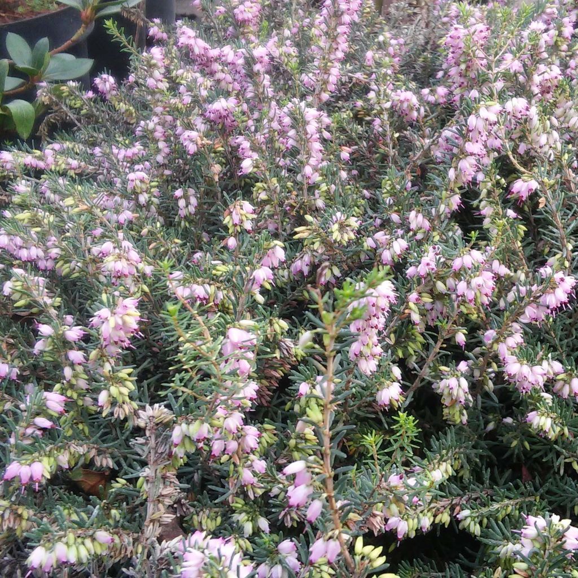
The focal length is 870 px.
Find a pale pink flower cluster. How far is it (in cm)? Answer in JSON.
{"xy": [371, 326], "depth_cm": 38.1}
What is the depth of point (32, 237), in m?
0.455
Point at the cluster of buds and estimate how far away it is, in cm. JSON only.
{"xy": [69, 551], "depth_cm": 35.6}
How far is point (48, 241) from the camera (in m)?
0.453
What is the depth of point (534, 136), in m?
0.498
